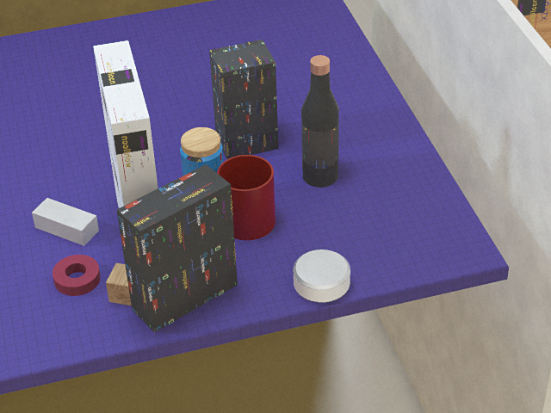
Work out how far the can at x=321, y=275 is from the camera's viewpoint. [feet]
5.7ft
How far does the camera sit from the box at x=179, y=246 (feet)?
5.4ft
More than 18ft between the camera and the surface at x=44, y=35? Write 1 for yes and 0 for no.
0
